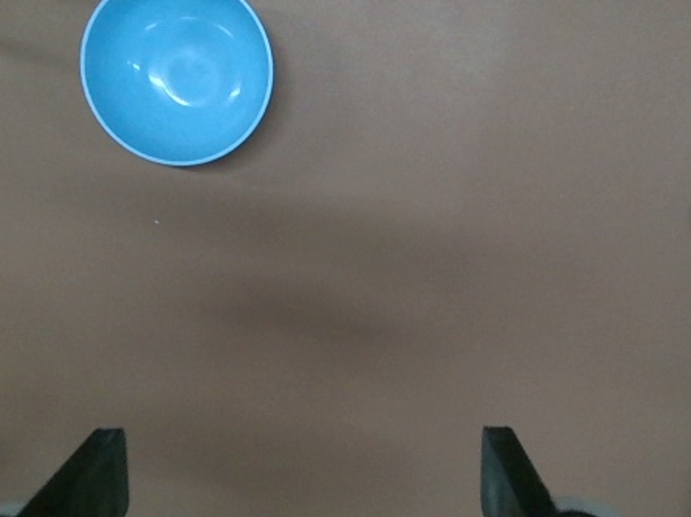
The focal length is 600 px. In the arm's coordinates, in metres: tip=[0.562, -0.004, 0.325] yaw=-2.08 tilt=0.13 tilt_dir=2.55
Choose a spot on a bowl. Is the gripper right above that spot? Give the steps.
Bowl: pixel (175, 47)
Spot straight below the gripper: (335, 204)
Offset right in the picture ~ -0.116 m
Offset up in the picture ~ 0.123 m
Picture right, in the arm's axes = (cos(yaw), sin(yaw)) = (cos(-2.08), sin(-2.08)) = (-0.487, -0.873)
Picture up, in the arm's axes = (-sin(yaw), cos(yaw)) = (0.873, -0.487)
Move = offset right * picture right + offset up * picture up = -0.116 * (-0.487, -0.873) + 0.123 * (0.873, -0.487) = (0.164, 0.041) m
Target = tip + move = (0.562, -0.004) + (0.164, 0.041) = (0.726, 0.037) m
Length of the move = sqrt(0.164**2 + 0.041**2) = 0.169 m
Lined up (within 0.02 m)? 0.169 >= 0.02, so no
